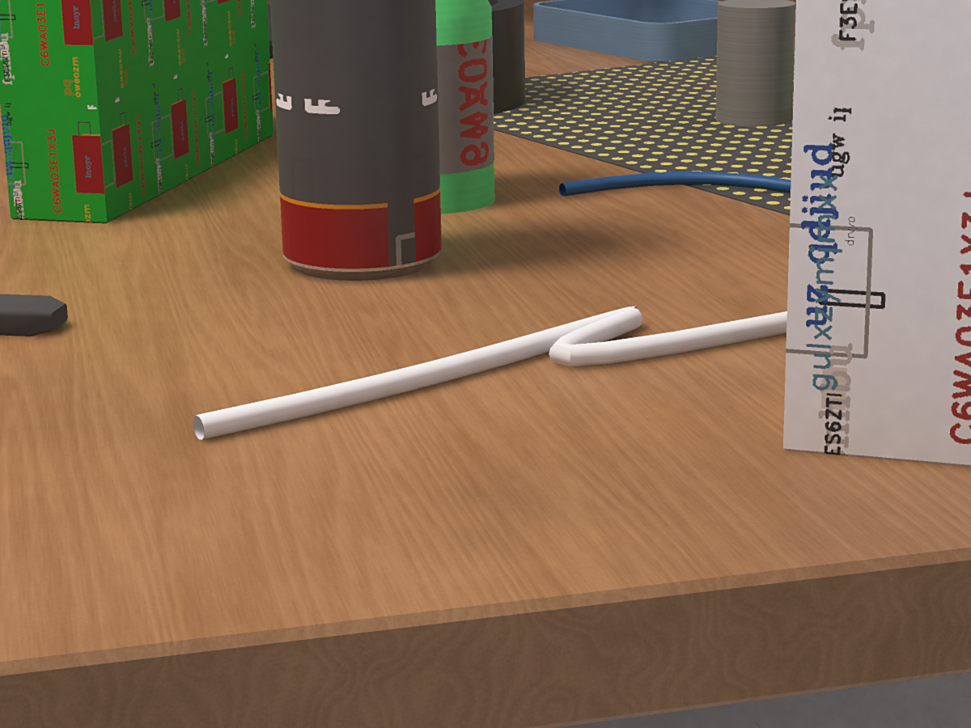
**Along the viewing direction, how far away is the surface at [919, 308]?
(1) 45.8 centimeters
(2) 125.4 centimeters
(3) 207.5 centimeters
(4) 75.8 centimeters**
(1) 45.8 centimeters

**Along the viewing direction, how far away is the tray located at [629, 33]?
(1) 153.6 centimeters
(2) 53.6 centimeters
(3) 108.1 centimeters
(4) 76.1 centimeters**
(3) 108.1 centimeters

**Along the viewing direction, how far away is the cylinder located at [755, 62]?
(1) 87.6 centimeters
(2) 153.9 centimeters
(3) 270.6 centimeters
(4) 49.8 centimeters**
(1) 87.6 centimeters

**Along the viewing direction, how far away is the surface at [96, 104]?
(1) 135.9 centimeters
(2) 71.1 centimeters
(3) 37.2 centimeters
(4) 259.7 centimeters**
(2) 71.1 centimeters

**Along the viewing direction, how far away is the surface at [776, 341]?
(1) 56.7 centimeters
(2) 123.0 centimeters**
(1) 56.7 centimeters

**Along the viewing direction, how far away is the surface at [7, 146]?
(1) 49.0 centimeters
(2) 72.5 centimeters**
(2) 72.5 centimeters

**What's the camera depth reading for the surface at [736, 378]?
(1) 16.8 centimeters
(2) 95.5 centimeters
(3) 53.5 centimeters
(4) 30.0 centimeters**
(3) 53.5 centimeters

